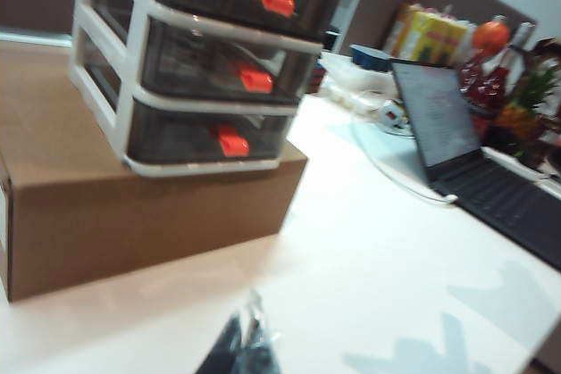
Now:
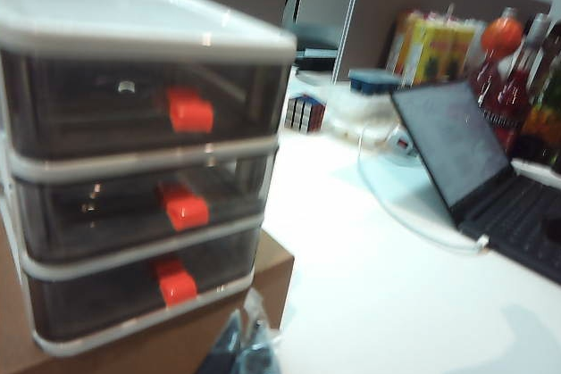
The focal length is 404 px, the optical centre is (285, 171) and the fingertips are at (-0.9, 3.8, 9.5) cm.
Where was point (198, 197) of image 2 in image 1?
[263, 74]
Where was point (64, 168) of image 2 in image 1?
[184, 16]
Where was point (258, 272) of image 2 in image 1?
[282, 161]
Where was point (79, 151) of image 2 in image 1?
[195, 8]
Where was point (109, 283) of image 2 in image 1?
[185, 129]
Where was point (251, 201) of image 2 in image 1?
[290, 95]
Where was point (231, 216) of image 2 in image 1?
[276, 101]
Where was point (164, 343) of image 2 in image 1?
[209, 194]
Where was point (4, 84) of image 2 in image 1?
out of view
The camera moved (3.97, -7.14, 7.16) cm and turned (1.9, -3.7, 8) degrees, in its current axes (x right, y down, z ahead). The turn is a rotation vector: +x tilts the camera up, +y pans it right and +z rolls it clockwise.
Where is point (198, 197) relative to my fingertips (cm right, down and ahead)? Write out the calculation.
Same point in image 1: (263, 74)
Lens distortion: small
Corrected for the turn = (263, 74) rotated by (-1.9, 3.7, -8) degrees = (277, 90)
Shift in y = 90 - 197 = -107 px
Pixels from centre = 90 - 171 = -81 px
Depth = (focal length * move down - pixels from centre * move ahead) / shift = (404 * (-7.14) - (-81) * 7.16) / (-107) = (-2884.56 - (-579.96)) / (-107) = -2304.6 / (-107) = 21.5 cm
Right of the camera = (x - centre x) * depth / focal length = (198 - 285) * 21.5 / 404 = -4.6 cm
Down from the camera = (y - centre y) * depth / focal length = (197 - 171) * 21.5 / 404 = 1.4 cm
From the fingertips = (right, down, depth) - fingertips = (-4.6, 1.4, 21.5) - (-0.9, 3.8, 9.5) = (-3.7, -2.4, 12.0) cm
Would closing now pinch that exact spot? no
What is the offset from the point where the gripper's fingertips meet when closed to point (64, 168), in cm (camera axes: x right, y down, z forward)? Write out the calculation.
Same point in image 1: (184, 16)
Lens distortion: small
Corrected for the turn = (184, 16) rotated by (-1.9, 3.7, -8) degrees = (193, 47)
Shift in x = 193 - 64 = 129 px
Pixels from centre = 193 - 285 = -92 px
Depth = (focal length * move right - pixels from centre * move ahead) / shift = (404 * 3.97 - (-92) * 7.16) / 129 = (1603.88 - (-658.72)) / 129 = 2262.6 / 129 = 17.5 cm
Right of the camera = (x - centre x) * depth / focal length = (64 - 285) * 17.5 / 404 = -9.6 cm
Down from the camera = (y - centre y) * depth / focal length = (168 - 171) * 17.5 / 404 = -0.1 cm
From the fingertips = (right, down, depth) - fingertips = (-9.6, -0.1, 17.5) - (-0.9, 3.8, 9.5) = (-8.7, -3.9, 8.0) cm
Would closing now pinch that exact spot? no
